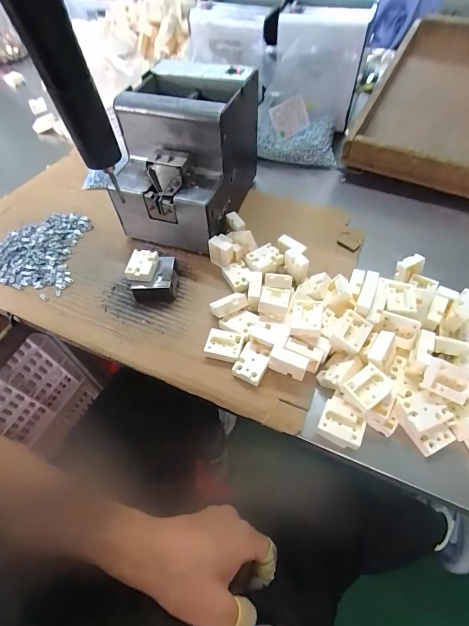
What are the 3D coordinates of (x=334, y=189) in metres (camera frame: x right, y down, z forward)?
(0.152, -0.187, 0.504)

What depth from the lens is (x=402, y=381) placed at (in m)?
0.305

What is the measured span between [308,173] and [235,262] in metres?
0.232

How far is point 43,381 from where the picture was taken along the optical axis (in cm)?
70.7

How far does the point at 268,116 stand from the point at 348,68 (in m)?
0.127

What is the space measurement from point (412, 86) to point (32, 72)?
2.669ft

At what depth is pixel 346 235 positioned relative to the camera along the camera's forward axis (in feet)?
1.416

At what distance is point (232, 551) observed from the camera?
0.256 metres

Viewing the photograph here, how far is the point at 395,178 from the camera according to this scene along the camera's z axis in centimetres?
46.8

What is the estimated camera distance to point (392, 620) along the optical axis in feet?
2.528

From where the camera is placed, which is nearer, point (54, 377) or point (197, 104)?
point (197, 104)

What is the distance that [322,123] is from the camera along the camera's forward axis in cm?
51.4

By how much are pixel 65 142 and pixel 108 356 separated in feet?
1.670

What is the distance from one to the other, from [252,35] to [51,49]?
36.1 centimetres

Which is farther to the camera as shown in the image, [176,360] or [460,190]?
[460,190]

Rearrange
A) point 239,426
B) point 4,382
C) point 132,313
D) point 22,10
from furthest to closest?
point 239,426, point 4,382, point 132,313, point 22,10

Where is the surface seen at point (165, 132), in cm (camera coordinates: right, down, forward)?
(-7.5, -19.5, 36.1)

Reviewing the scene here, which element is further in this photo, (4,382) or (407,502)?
(407,502)

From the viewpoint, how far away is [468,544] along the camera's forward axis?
2.489ft

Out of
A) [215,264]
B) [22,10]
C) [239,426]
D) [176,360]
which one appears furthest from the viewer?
[239,426]

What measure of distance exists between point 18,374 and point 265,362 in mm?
562

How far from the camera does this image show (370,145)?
45.3 cm

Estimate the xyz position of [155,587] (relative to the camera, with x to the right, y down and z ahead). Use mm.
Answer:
(-58, 201, 237)
